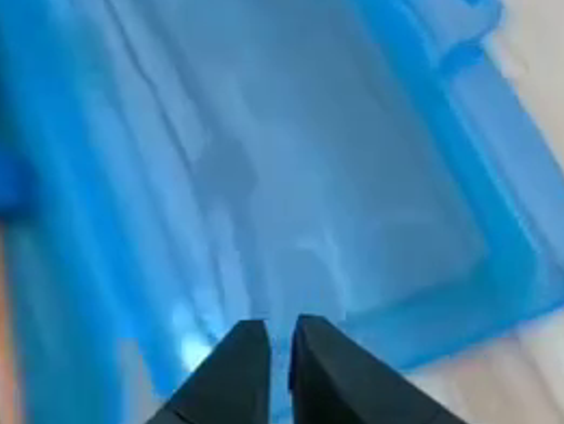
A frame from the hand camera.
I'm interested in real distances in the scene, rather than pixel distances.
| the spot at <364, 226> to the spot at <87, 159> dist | 9 centimeters. |
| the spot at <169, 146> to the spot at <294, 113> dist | 4 centimeters. |
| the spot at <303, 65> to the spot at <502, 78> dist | 7 centimeters. |
